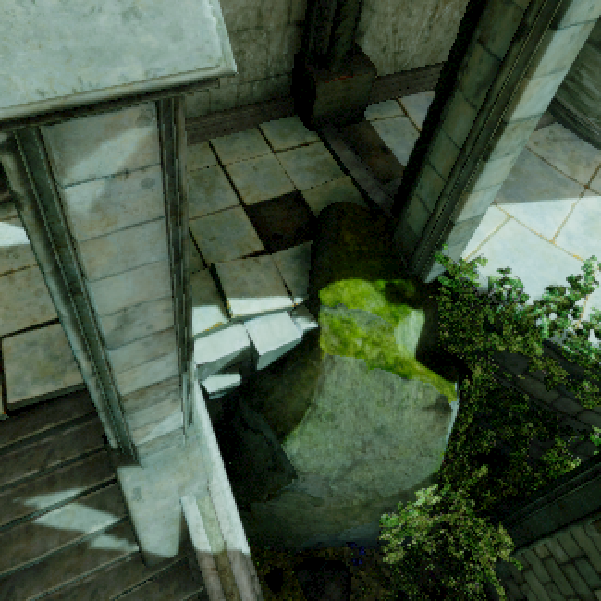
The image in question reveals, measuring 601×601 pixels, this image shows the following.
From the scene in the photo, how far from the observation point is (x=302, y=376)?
728 cm

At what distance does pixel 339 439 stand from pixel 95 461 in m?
2.83

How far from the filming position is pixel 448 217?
6.57 m

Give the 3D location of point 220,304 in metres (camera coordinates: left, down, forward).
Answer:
(0.93, 0.00, 7.04)

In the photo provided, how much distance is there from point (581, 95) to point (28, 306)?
29.2 ft

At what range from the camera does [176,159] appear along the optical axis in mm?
3109

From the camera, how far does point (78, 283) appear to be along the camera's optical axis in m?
3.60

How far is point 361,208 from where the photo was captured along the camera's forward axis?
760 centimetres

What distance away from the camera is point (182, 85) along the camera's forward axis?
210 centimetres

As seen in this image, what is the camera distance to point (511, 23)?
458 centimetres

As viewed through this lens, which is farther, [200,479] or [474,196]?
[200,479]

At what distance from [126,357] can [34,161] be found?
196cm

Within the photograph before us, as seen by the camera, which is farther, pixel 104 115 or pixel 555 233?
pixel 555 233

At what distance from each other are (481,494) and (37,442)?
5.80 metres

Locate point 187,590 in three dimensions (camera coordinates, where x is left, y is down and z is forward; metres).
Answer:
(1.25, 3.13, 7.14)

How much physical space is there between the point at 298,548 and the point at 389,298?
407cm

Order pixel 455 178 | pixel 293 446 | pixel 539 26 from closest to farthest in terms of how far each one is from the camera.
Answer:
pixel 539 26 < pixel 455 178 < pixel 293 446

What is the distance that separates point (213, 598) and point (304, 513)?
6.14 ft

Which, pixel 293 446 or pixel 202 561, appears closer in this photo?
pixel 202 561

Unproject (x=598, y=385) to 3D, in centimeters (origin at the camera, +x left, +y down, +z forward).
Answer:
(-354, 95, 726)

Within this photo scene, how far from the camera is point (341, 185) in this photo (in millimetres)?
8116

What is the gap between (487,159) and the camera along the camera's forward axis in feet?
18.7

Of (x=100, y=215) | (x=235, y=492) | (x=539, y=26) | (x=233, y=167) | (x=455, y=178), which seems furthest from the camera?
(x=235, y=492)
